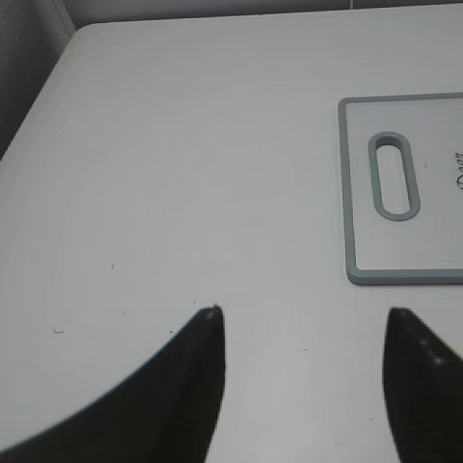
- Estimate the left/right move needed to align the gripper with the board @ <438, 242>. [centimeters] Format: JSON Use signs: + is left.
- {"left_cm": -11.4}
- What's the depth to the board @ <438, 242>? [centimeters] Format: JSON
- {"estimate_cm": 39.2}
